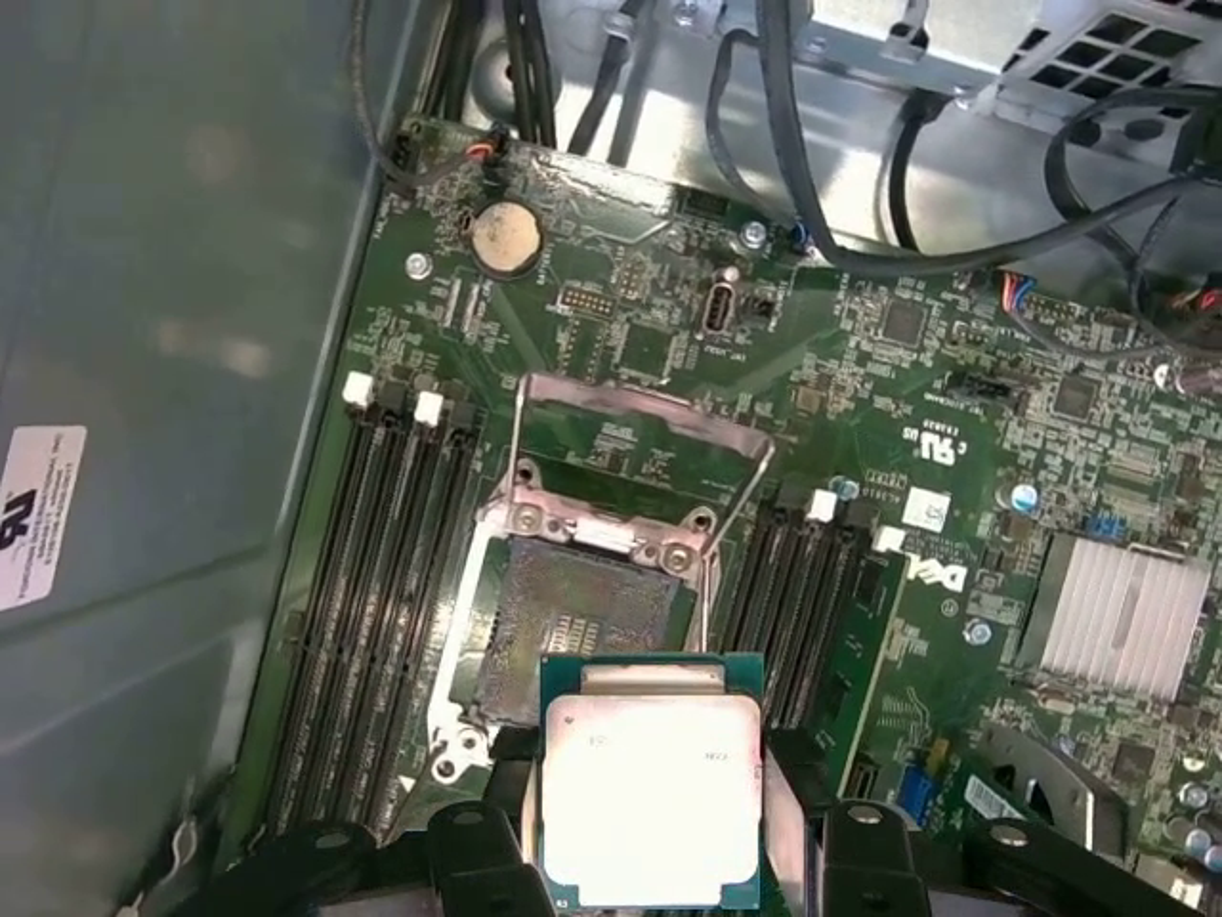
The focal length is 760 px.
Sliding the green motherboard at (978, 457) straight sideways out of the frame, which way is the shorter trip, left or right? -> right
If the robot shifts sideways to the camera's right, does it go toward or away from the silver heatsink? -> toward
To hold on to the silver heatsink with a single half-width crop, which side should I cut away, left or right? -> left
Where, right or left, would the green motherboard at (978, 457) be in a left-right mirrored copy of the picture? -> left
